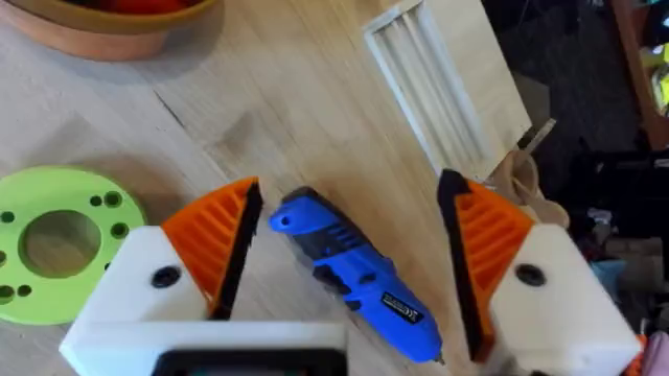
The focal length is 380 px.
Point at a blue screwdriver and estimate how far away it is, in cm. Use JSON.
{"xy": [355, 276], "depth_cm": 29.8}
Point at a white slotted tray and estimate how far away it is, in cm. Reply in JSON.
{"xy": [429, 84], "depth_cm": 37.6}
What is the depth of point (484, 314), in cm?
10.6
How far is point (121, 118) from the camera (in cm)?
25.1
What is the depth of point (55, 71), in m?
0.234
